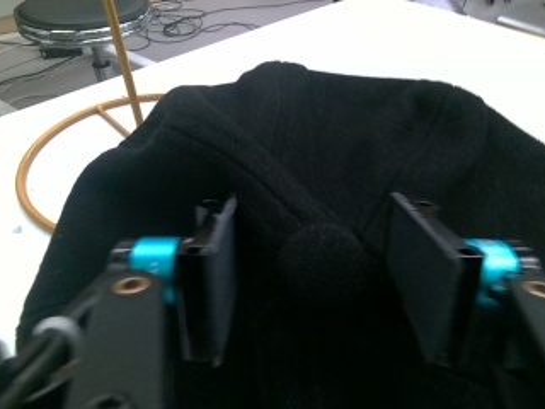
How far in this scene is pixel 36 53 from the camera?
177.6 centimetres

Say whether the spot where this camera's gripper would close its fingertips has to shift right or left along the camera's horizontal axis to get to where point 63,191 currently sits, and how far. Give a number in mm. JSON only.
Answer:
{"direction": "left", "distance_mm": 140}

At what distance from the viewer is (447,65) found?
38.2 cm

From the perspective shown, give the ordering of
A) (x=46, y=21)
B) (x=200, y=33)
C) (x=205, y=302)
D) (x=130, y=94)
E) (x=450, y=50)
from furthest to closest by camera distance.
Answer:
1. (x=200, y=33)
2. (x=46, y=21)
3. (x=450, y=50)
4. (x=130, y=94)
5. (x=205, y=302)

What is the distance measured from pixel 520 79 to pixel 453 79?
2.81 inches

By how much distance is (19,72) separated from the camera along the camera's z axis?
5.354ft

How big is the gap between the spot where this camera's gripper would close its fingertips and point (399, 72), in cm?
31.1

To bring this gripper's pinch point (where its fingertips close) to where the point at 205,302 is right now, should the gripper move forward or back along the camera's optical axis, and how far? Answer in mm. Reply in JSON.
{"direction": "back", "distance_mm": 37}

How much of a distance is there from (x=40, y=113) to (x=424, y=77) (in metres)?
0.345

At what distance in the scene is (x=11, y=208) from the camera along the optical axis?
0.219 meters

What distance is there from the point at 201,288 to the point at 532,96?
0.391 m

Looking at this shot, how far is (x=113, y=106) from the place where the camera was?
0.301m

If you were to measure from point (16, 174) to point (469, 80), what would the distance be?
39.0cm

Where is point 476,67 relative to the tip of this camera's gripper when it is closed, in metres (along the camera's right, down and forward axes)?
(0.202, -0.151, 0.269)

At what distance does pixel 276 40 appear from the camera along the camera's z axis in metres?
0.413

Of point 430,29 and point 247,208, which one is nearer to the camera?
point 247,208

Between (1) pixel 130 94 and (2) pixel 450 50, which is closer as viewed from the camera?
(1) pixel 130 94

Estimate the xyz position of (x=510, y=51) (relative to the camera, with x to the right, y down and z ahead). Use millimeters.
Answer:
(272, -174, 415)

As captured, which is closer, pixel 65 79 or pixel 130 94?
pixel 130 94

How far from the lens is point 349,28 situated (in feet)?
1.465

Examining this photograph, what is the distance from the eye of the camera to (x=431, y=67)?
37.8cm

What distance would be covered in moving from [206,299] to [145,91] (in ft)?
0.946

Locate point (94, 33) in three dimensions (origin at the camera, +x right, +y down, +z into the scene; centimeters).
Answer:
(-41.8, -40.3, 86.9)

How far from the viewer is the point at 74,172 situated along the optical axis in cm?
24.3

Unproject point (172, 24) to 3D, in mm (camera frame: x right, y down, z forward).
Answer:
(-567, -1024, 2106)

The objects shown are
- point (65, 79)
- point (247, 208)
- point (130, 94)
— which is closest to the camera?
point (247, 208)
